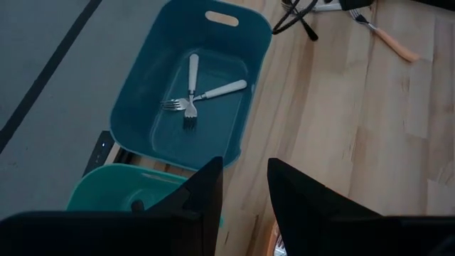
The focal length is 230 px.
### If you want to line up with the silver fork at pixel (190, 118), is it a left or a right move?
Pretty sure it's left.

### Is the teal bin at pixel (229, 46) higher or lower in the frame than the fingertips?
In the frame, the teal bin at pixel (229, 46) appears higher than the fingertips.

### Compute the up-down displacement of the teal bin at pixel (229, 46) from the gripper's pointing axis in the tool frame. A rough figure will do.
56 mm up.

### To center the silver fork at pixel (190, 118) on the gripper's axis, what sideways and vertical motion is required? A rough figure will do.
It's 84 mm to the left and 69 mm down.

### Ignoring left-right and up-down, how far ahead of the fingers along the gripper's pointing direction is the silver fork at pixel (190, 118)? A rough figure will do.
Estimated 313 mm.

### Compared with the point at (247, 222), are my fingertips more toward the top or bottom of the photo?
The fingertips are closer to the top edge than the point at (247, 222).

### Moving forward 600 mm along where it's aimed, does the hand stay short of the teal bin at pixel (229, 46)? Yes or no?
No

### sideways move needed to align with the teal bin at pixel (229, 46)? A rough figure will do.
My estimate is 10 mm to the left.

